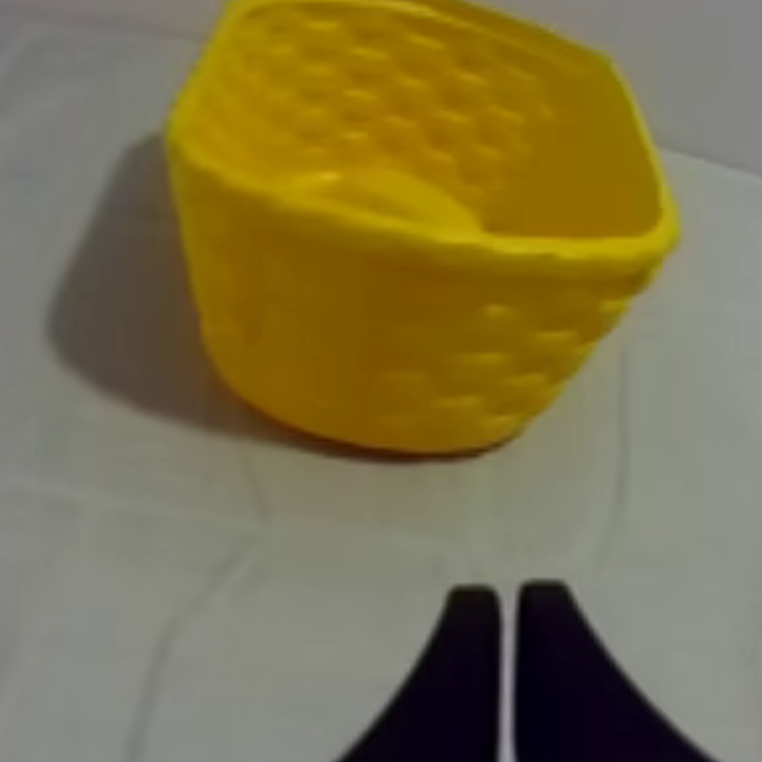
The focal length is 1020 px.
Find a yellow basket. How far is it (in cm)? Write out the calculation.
Pixel: (405, 303)
Edge pixels: (166, 137), (626, 302)
Size in pixels = √((626 - 166)² + (302 - 137)²) = 489 px
Actual size ≈ 17.1 cm
Depth = focal length · actual size / size in pixels = 1020 · 17.1 / 489 = 35.7 cm
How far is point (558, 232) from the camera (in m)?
0.468
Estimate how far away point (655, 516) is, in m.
0.425
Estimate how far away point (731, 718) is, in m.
0.351
